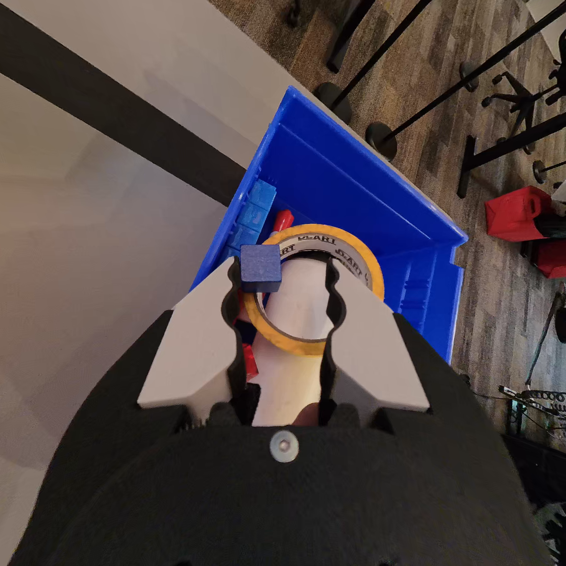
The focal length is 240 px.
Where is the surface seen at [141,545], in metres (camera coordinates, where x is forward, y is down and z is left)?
(0.038, 0.042, 0.022)

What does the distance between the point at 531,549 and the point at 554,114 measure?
15.449 feet

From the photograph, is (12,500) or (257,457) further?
(12,500)

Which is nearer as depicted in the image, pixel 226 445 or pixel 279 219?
pixel 226 445

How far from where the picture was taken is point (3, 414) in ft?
0.51

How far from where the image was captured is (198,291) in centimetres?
10.1

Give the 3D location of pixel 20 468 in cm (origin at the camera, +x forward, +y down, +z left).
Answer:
(15.7, 12.2, 17.4)

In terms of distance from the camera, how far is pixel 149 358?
0.237 feet

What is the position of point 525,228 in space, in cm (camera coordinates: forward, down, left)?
(173.2, -39.9, -176.8)

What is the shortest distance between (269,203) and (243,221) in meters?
0.03

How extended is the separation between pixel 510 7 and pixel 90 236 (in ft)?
14.62

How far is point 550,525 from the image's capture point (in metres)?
1.44

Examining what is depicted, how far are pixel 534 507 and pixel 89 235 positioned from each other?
281.1 cm

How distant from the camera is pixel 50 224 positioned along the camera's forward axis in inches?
6.87

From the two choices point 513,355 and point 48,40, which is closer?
point 48,40

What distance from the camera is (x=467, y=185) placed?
5.829 feet

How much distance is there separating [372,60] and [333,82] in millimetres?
323

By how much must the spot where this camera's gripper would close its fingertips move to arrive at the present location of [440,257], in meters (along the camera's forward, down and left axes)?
(0.088, -0.011, -0.159)

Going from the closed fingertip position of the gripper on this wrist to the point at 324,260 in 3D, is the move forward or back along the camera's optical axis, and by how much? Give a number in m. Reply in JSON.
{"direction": "forward", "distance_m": 0.037}

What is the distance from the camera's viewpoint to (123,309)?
0.624ft

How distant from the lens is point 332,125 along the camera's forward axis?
168 millimetres

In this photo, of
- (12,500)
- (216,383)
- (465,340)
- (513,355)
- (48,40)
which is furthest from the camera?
(513,355)

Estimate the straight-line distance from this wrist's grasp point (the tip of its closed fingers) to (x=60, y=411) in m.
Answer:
0.19

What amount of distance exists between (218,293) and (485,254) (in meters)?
2.42

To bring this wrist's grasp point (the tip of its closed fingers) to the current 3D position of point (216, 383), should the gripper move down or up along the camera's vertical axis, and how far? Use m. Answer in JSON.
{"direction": "down", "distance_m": 0.043}

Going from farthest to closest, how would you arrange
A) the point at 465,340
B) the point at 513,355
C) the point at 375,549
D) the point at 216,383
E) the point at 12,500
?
the point at 513,355
the point at 465,340
the point at 12,500
the point at 216,383
the point at 375,549

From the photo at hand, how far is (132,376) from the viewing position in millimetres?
67
